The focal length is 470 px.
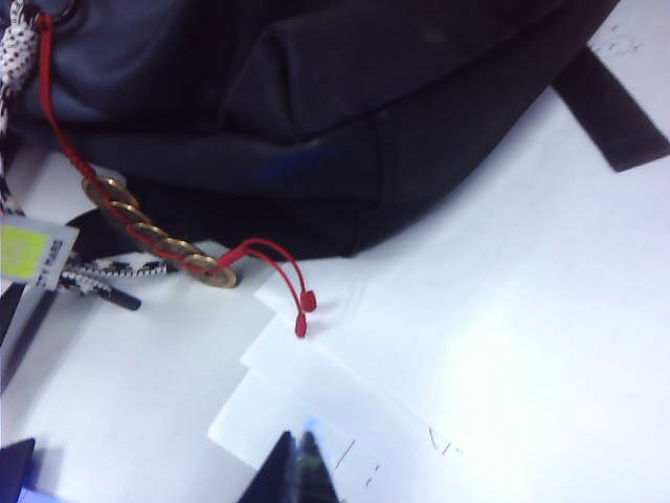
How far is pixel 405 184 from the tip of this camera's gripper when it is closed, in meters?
0.086

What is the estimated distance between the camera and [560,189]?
223 millimetres

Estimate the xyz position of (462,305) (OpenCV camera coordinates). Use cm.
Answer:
(5.0, 2.3, 19.6)

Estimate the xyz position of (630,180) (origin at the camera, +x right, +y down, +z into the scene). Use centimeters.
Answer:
(13.3, -3.2, 21.9)

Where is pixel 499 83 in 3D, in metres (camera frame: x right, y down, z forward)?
(0.051, -0.053, 0.153)

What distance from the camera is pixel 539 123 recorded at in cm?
25.0

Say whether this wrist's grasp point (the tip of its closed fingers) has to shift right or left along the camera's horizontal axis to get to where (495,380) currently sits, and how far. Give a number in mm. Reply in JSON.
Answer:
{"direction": "right", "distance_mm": 66}

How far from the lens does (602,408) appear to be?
6.49 inches

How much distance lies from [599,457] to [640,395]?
0.027 metres

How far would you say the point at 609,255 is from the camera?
0.199 meters

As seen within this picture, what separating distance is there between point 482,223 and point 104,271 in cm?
17.1

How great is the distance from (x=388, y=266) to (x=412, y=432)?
71 mm

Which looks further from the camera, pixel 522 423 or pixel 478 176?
pixel 478 176

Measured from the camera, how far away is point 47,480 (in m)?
0.179

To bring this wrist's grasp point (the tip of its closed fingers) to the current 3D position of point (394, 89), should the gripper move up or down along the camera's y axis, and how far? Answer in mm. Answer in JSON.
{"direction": "up", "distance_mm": 78}

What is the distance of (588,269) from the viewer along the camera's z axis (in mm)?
196

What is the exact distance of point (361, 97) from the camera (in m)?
0.119

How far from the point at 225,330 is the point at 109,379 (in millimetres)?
51

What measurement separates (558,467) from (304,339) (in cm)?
10.2

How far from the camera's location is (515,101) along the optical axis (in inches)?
6.66

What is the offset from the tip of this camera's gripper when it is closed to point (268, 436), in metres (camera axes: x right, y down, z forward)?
(-0.018, 0.032, 0.081)

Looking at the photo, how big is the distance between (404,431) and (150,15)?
0.158m

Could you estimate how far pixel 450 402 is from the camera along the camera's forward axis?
0.570 ft

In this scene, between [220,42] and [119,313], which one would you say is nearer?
[220,42]

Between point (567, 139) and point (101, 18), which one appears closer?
point (101, 18)
